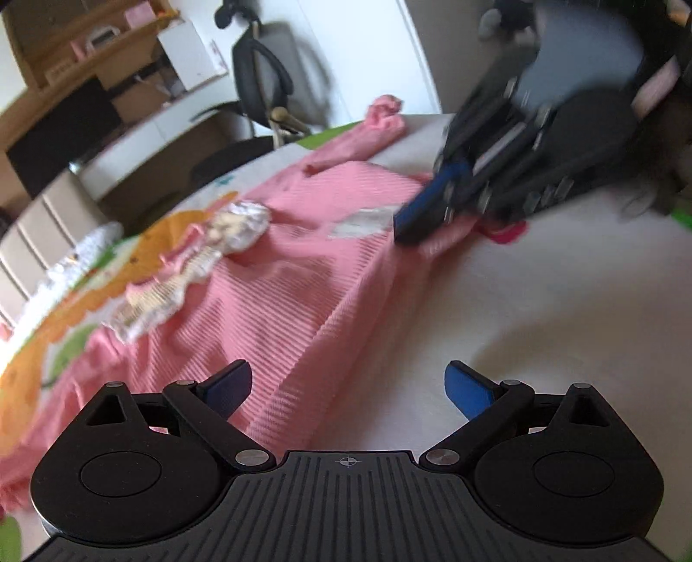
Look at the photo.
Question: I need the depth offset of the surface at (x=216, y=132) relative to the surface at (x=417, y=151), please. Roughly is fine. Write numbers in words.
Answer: One hundred thirty-three centimetres.

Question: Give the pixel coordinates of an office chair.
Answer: (x=273, y=74)

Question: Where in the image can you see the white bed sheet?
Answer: (x=541, y=303)

